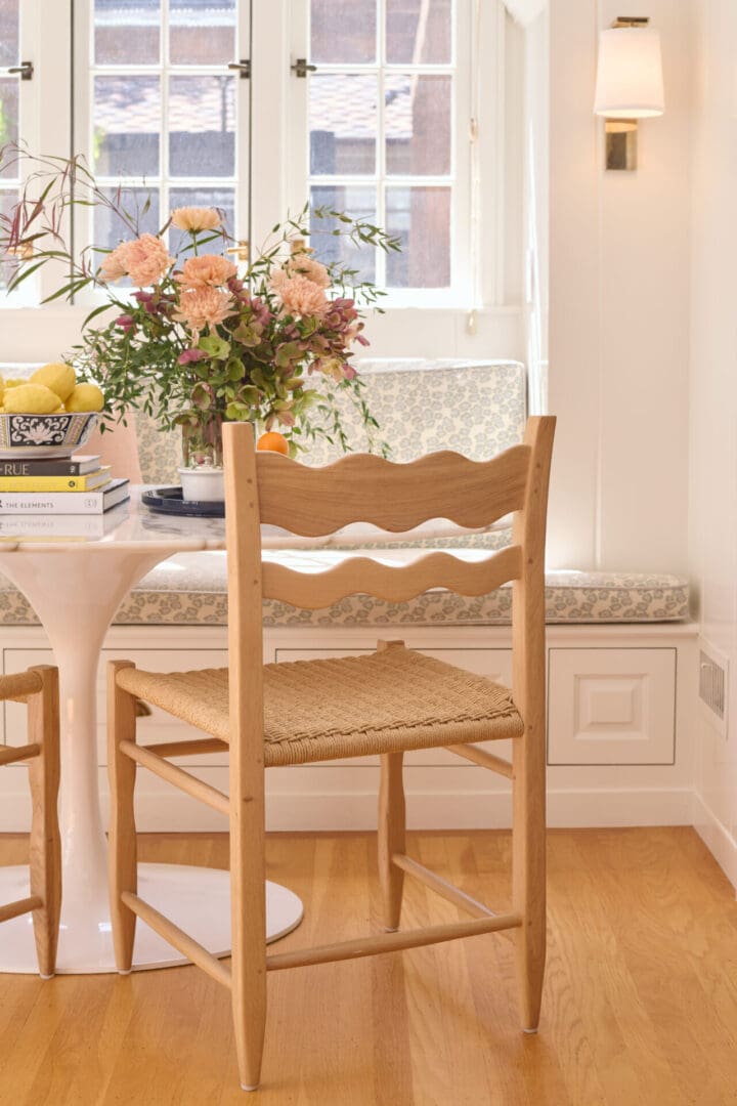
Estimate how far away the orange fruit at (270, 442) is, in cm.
243.8
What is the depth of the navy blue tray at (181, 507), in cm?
237.5
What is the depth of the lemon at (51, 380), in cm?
236.5
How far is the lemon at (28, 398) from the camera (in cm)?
231.2
